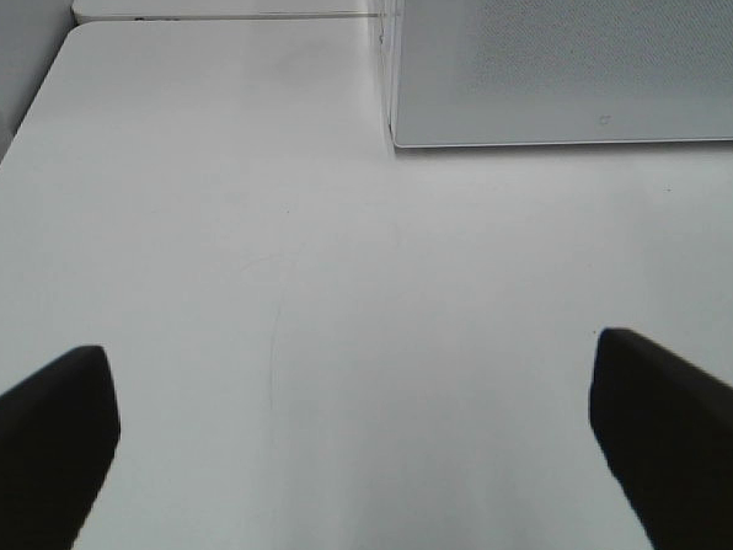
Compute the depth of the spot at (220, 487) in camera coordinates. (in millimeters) 364 mm
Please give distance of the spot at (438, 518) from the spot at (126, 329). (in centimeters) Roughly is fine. 25 cm
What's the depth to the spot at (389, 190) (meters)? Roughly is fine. 0.52 m
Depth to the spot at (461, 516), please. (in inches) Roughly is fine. 14 in
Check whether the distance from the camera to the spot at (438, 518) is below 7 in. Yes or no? no
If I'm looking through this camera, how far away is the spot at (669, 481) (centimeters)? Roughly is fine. 10 cm
